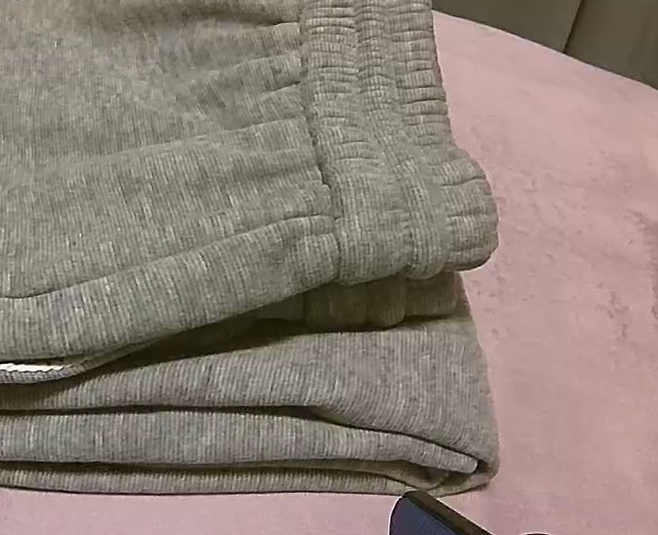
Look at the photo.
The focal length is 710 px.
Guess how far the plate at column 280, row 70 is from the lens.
There isn't a plate in this view.

Give a pixel on a ribbed waistband, and its distance along the optical axis in cm.
column 388, row 113, 22.3 cm

Looking at this photo, what's the depth of pixel column 555, row 32?
roughly 112.5 cm

Is the separation between pixel column 566, row 407 and the camera under 44 cm? Return a boolean.
true

